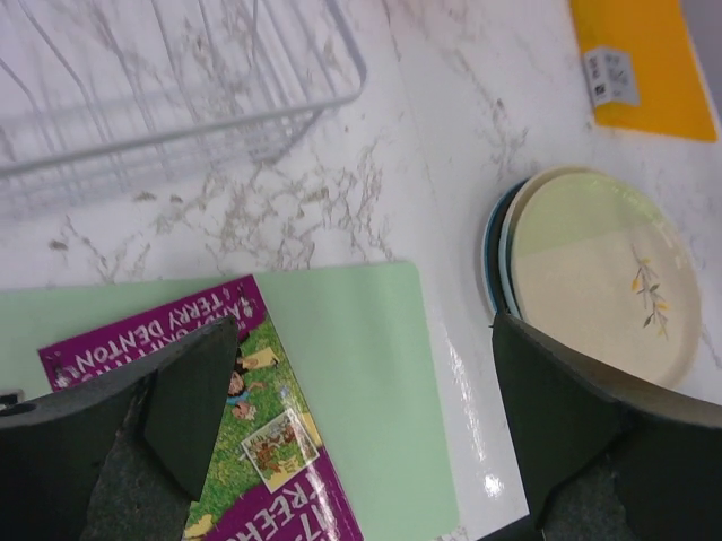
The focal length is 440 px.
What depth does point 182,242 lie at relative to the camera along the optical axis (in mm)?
316

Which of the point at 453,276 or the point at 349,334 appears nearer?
the point at 349,334

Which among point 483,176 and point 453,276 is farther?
point 483,176

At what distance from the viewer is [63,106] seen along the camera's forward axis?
1.004 ft

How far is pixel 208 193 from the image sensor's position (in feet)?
1.084

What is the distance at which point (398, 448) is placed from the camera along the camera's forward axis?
340mm

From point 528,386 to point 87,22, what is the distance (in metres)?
0.386

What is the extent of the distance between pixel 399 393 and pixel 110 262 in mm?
230

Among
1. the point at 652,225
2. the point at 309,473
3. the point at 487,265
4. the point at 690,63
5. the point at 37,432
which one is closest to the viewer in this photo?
the point at 37,432

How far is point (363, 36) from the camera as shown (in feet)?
1.364

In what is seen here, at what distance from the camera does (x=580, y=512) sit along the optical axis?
8.7cm

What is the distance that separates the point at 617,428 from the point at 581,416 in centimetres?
1.3

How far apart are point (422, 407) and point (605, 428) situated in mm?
290

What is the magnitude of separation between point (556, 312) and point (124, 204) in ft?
1.145

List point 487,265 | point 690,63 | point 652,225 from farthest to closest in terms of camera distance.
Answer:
point 690,63
point 652,225
point 487,265

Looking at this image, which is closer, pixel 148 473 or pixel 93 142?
pixel 148 473

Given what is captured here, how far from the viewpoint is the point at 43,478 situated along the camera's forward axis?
0.203 ft

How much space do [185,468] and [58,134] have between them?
28.9 centimetres

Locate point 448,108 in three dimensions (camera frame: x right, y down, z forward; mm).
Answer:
(86, -159, 435)

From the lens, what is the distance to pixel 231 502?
268 millimetres

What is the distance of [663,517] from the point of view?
0.214 ft

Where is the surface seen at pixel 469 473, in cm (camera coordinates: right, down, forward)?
(8.9, 16.7, 35.9)

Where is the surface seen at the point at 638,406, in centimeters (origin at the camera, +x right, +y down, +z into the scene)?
(4.7, 2.3, 7.4)
